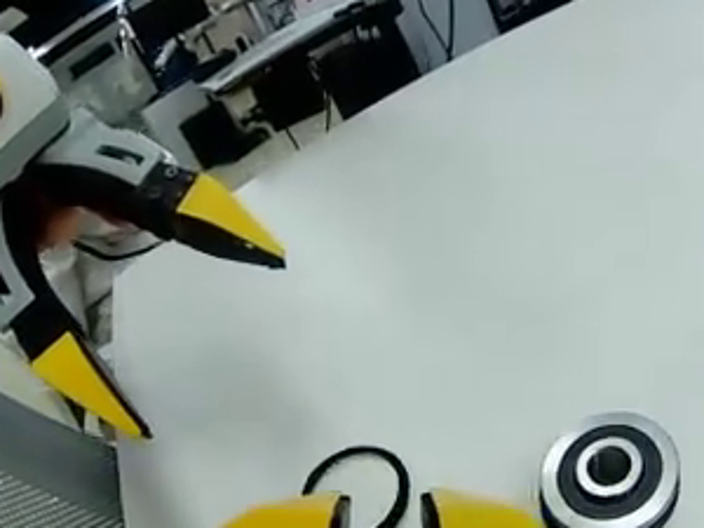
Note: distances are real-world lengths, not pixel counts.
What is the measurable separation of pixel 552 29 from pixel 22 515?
2.271 feet

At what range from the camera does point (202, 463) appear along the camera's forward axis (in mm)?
220

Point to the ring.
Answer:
[357, 496]

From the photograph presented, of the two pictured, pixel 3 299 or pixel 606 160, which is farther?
pixel 606 160

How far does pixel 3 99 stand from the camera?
0.157 m

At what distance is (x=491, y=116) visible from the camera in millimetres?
395

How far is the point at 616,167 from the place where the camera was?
0.854 feet

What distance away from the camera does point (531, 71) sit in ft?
1.475

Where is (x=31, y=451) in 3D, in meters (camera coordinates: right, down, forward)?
(-0.181, 0.106, 0.223)

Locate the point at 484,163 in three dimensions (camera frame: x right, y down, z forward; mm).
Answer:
(93, -71, 335)

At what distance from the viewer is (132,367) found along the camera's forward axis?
328 millimetres

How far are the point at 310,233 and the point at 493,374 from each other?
205 mm

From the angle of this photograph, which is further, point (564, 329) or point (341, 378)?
point (341, 378)

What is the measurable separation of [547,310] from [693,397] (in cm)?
7.8

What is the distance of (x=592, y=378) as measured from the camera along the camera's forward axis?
0.542 ft

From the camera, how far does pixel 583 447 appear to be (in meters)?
0.128

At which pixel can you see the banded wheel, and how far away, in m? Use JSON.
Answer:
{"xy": [608, 479], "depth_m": 0.116}

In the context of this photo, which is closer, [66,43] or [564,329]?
[564,329]

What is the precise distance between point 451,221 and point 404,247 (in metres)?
0.032
